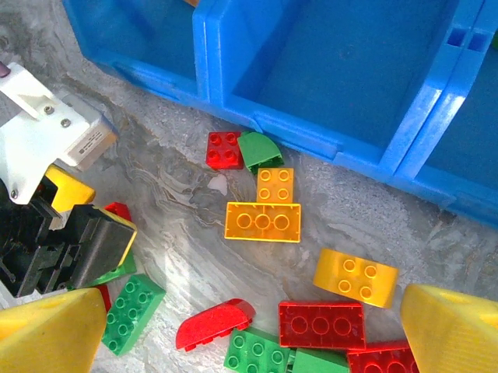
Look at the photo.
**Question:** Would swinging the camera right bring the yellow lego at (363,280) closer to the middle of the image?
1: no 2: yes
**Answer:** 2

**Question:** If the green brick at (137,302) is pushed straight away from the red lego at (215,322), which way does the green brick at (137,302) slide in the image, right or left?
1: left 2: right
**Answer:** 1

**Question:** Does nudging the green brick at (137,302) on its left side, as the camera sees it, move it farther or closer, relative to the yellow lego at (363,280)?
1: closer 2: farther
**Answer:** 1

